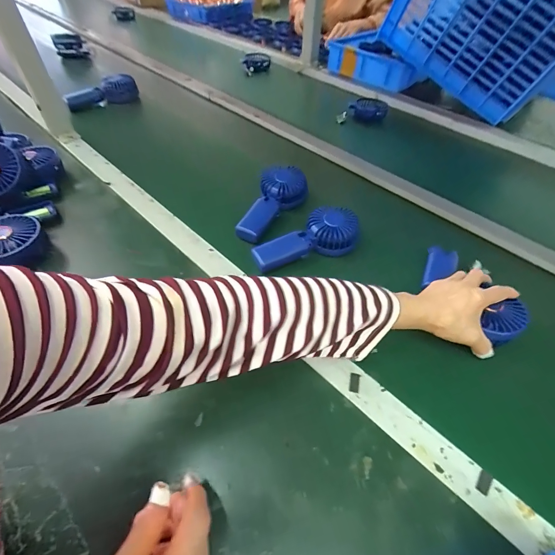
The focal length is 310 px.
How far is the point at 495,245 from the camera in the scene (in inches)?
21.20

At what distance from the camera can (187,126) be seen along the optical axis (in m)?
0.815

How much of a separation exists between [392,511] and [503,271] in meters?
0.456

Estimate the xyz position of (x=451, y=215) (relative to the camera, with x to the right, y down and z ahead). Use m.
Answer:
(0.319, -0.114, 0.563)

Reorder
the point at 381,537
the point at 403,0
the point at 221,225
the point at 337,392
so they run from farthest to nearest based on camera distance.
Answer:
the point at 221,225, the point at 403,0, the point at 337,392, the point at 381,537

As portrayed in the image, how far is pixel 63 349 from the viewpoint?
0.172 metres

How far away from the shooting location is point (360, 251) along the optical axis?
676mm

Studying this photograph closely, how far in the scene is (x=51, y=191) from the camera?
0.534 meters

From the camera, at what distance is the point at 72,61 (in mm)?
946

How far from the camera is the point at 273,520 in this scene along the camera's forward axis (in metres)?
0.279

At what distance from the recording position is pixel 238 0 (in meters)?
1.258

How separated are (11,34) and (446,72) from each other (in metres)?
0.938

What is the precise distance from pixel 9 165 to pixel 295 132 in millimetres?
534

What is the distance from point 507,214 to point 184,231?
0.971 meters

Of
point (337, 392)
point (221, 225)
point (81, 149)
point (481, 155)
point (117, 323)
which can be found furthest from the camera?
point (221, 225)

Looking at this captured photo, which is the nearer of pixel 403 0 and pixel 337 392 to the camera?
pixel 337 392

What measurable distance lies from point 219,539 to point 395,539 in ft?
0.508

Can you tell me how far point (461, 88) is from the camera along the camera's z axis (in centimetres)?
78.3

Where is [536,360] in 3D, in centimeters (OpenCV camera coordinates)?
(43.1, 13.7, 51.1)

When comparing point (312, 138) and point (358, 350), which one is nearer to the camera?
point (358, 350)

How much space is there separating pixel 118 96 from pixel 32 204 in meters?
0.469

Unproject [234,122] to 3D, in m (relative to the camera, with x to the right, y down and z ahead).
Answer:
(-0.111, -0.401, 0.795)
